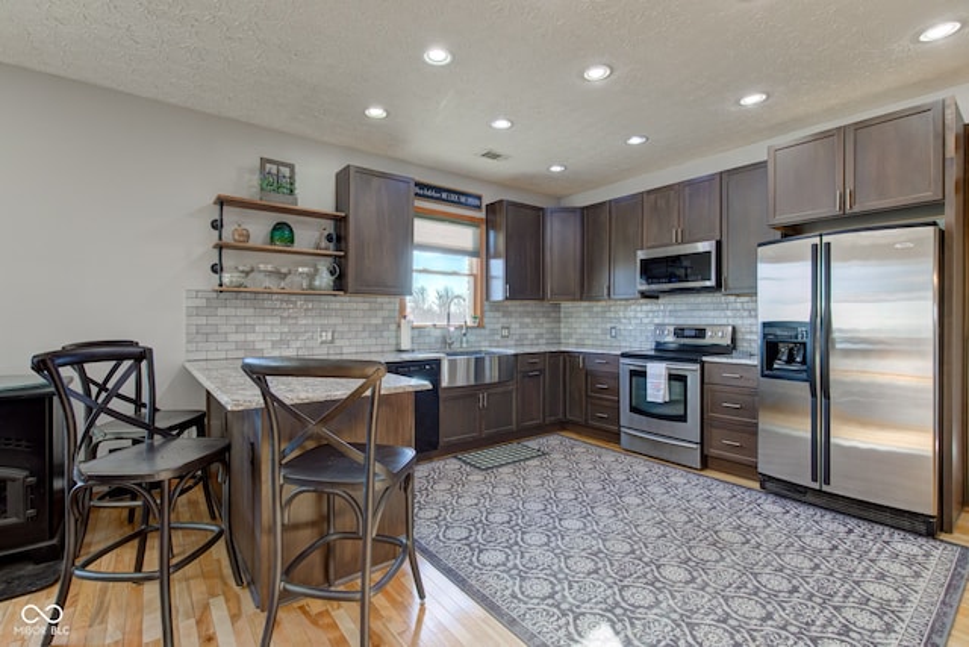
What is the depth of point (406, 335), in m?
4.402
